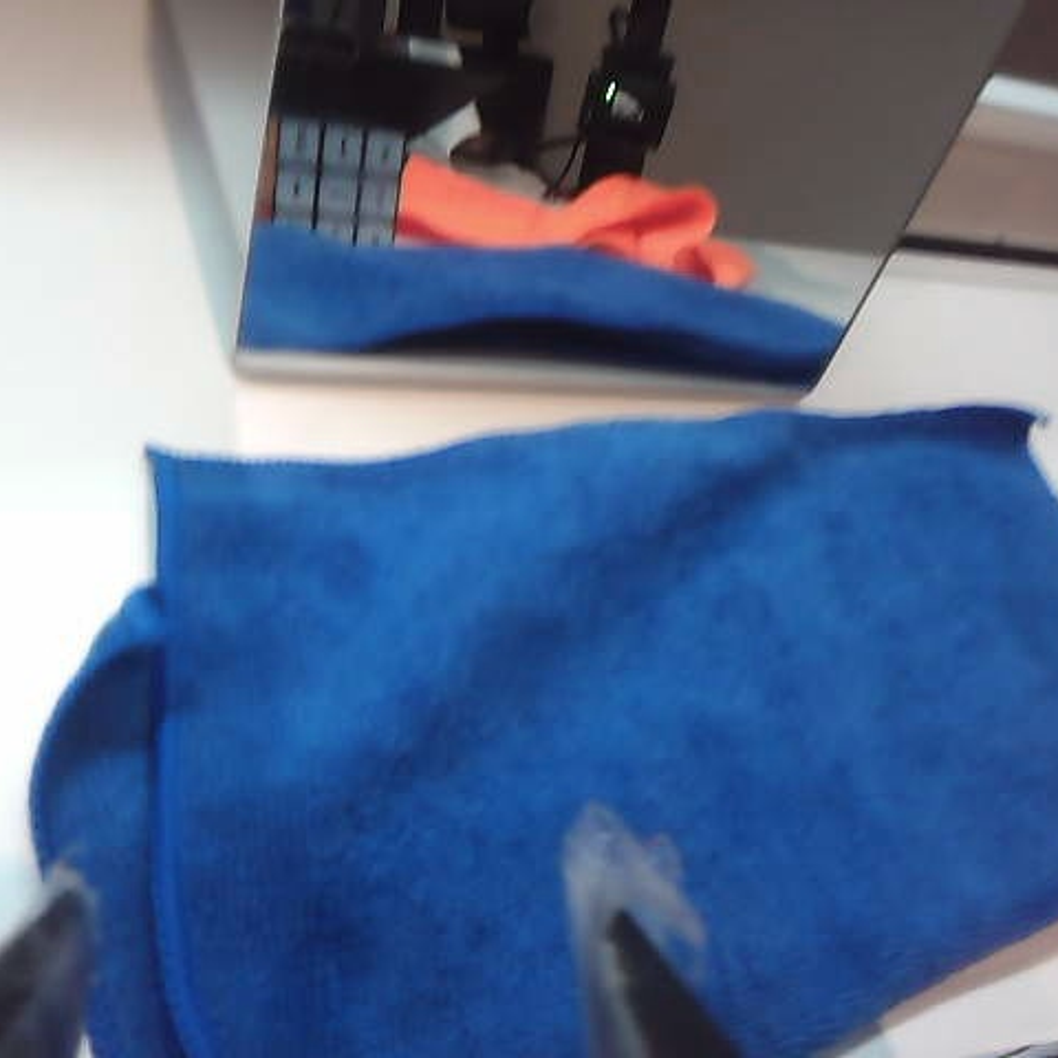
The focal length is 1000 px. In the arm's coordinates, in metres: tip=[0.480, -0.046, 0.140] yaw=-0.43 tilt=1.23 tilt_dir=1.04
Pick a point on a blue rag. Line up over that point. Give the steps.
Blue rag: pixel (591, 307)
Where the gripper would land: below the image
Gap right in the image ≈ 0.075 m
Gap up in the image ≈ 0.208 m
Image right, in the arm's axes = (cos(yaw), sin(yaw)) = (cos(-0.43), sin(-0.43)) = (0.909, -0.417)
Image up, in the arm's axes = (-sin(yaw), cos(yaw)) = (0.417, 0.909)
Move = gap right · image right + gap up · image up = 0.075 · (0.909, -0.417) + 0.208 · (0.417, 0.909) = (0.155, 0.158) m
Target = tip + move = (0.480, -0.046) + (0.155, 0.158) = (0.635, 0.112) m
Distance to move = √(0.155² + 0.158²) = 0.221 m
Lined up already (within 0.02 m)? 0.221 ≥ 0.02, so no
